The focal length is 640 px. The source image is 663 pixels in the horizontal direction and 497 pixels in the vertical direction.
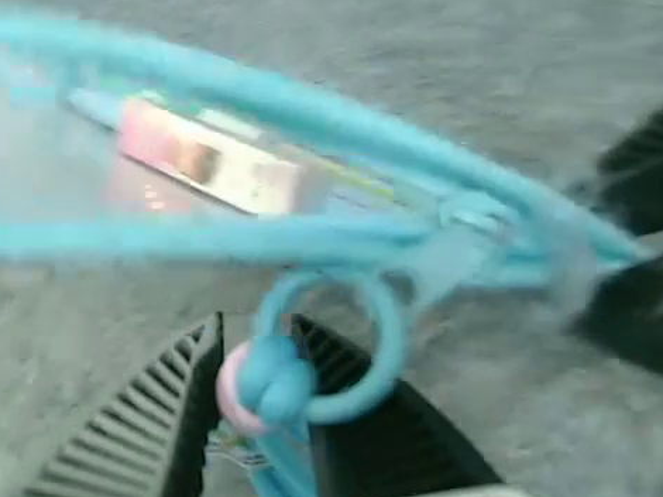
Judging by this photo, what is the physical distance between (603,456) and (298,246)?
12.2cm

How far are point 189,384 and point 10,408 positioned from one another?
0.114 meters

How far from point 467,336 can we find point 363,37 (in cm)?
14.3

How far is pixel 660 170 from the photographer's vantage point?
0.123 metres

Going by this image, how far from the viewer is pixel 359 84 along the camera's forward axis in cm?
25.7

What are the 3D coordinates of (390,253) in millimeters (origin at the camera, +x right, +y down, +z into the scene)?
(9, 1, 98)

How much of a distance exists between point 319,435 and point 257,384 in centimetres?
1.3

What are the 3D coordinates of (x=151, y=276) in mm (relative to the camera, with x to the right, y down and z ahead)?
(-60, 9, 212)

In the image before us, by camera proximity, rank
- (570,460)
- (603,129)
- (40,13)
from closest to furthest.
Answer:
(570,460), (603,129), (40,13)

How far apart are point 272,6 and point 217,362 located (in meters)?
0.219

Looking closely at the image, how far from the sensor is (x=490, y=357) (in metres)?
0.189

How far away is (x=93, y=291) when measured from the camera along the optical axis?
21.0cm

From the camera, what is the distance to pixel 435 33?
26.8 cm

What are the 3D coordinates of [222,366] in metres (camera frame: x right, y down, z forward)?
(-0.020, 0.022, 0.117)

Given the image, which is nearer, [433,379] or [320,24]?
[433,379]

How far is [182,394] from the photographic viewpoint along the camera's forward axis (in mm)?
101

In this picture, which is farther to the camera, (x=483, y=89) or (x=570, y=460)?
(x=483, y=89)

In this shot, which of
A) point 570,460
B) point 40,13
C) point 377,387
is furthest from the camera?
point 40,13

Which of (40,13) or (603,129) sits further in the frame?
(40,13)

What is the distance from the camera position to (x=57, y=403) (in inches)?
7.42

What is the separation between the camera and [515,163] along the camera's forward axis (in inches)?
8.99

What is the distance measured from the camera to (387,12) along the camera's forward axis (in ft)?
0.916

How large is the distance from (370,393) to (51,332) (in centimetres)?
14.2
